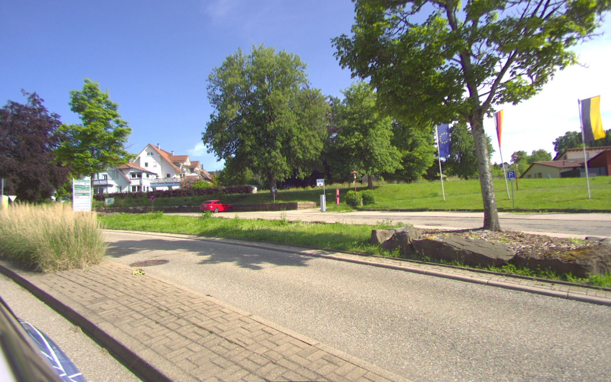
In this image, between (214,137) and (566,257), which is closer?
(566,257)

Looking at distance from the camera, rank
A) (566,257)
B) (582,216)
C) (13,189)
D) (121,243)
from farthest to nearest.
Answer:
(13,189) → (582,216) → (121,243) → (566,257)

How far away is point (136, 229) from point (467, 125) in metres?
14.3

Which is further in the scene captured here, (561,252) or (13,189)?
(13,189)

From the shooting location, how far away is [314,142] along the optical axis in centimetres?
3703

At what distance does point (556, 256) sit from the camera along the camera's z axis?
16.6 feet

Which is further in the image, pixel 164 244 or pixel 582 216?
pixel 582 216

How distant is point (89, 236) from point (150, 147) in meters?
80.8

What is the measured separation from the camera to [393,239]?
23.4 feet

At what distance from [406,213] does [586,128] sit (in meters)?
13.6

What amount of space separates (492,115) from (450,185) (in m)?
37.9

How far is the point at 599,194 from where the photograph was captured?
73.9 ft

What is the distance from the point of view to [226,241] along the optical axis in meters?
10.5

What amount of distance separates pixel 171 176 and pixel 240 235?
246ft

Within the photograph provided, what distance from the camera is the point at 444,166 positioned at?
7830 cm

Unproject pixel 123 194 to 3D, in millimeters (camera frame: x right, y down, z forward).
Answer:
(-32139, 754, 57463)

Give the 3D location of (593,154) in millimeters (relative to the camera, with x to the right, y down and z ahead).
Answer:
(57375, -6680, 62273)

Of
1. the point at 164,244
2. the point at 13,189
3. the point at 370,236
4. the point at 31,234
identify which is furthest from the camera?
the point at 13,189

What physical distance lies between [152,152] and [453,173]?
73014 mm

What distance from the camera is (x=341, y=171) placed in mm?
40949

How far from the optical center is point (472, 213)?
77.6 feet

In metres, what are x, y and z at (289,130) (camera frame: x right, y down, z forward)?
(-1.28, -6.66, 36.43)

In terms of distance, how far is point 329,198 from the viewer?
40.9 metres
